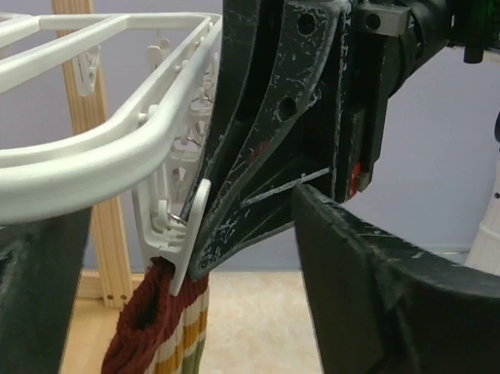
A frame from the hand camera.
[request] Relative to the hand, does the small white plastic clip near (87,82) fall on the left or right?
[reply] left
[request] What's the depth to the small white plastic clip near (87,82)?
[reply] 17.5 inches
